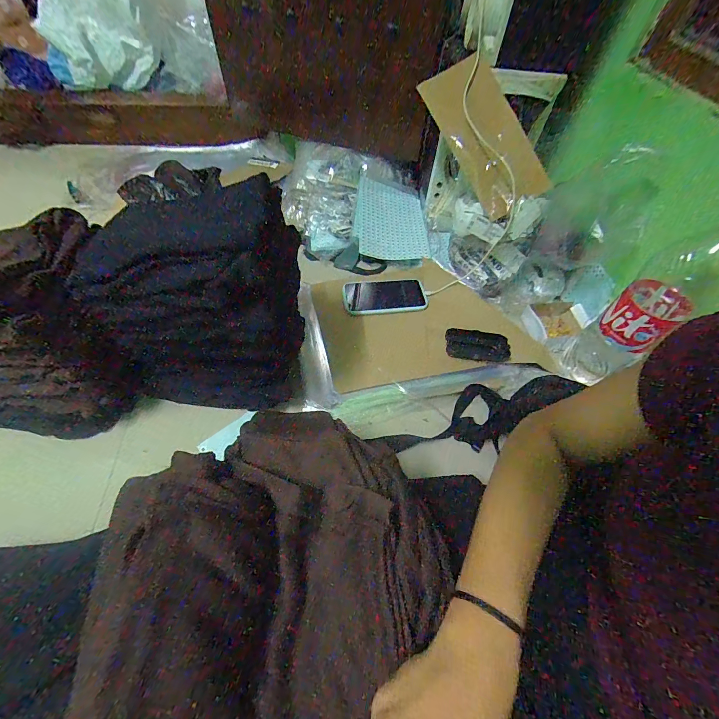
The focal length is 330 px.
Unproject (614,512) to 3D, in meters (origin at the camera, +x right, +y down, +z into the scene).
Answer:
(0.194, 0.117, 0.255)

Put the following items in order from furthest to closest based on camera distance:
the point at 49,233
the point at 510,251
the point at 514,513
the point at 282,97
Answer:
1. the point at 282,97
2. the point at 510,251
3. the point at 49,233
4. the point at 514,513

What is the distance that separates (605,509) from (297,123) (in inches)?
41.60

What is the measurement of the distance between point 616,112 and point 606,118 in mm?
16

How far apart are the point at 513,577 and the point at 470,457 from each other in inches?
10.65

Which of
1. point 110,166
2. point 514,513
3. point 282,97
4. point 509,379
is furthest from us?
point 110,166

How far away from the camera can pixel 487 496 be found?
292mm

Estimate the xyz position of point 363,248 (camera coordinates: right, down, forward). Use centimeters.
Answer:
(0.9, -25.2, 75.5)

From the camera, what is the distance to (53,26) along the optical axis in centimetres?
85.9

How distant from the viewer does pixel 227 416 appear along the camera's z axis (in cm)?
54.5

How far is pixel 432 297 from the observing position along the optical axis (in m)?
0.681

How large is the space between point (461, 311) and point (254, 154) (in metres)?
0.794

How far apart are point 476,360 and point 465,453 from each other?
0.577 ft

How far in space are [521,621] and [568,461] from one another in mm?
122

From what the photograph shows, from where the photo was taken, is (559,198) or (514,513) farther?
(559,198)

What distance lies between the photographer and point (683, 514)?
0.234m

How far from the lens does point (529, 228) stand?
2.052 ft

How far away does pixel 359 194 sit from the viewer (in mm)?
851

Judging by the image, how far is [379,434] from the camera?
54.6cm

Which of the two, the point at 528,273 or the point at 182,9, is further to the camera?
the point at 182,9

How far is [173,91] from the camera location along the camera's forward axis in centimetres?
105.1

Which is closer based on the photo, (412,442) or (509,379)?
(412,442)

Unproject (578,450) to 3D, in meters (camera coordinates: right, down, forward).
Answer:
(0.179, 0.074, 0.272)
